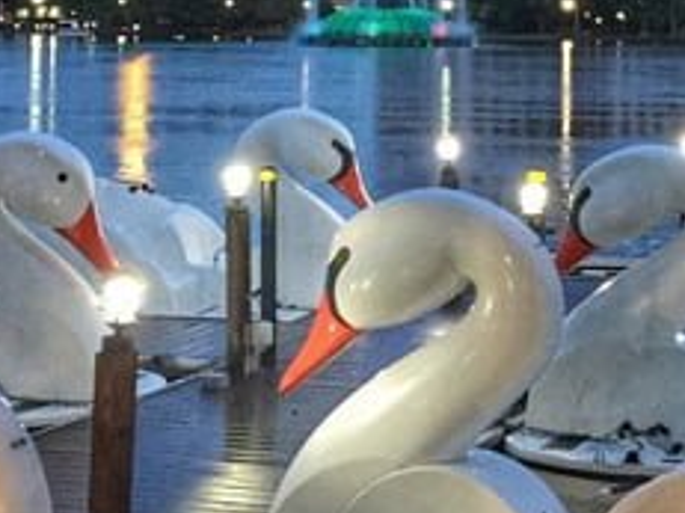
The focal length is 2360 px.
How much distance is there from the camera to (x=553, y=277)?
746cm

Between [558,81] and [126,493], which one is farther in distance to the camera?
[558,81]

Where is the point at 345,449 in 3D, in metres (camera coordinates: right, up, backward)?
(0.01, -0.60, -7.31)

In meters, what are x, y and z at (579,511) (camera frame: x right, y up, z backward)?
(0.92, -0.99, -9.08)

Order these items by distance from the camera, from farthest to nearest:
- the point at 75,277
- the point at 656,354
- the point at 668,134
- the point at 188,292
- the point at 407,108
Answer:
the point at 407,108 → the point at 668,134 → the point at 188,292 → the point at 75,277 → the point at 656,354

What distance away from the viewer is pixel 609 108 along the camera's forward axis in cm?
5108

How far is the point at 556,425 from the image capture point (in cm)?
1015

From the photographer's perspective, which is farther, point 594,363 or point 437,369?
point 594,363

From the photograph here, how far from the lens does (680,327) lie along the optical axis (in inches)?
407

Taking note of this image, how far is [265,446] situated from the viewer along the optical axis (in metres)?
10.4

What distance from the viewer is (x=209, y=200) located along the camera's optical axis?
29.4 m

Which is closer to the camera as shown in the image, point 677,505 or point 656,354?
point 677,505

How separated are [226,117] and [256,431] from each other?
138ft

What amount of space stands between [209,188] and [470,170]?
3650 mm

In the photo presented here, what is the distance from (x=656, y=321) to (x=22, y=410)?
9.97 ft

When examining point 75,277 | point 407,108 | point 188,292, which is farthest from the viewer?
point 407,108

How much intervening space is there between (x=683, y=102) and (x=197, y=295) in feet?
128

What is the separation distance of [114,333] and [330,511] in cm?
96

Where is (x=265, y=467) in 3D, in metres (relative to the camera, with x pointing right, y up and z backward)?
(-0.32, -0.88, -9.91)

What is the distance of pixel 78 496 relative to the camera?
940 cm

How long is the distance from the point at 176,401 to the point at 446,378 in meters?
4.47

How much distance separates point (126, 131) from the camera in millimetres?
46764

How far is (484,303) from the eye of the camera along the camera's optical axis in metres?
7.37
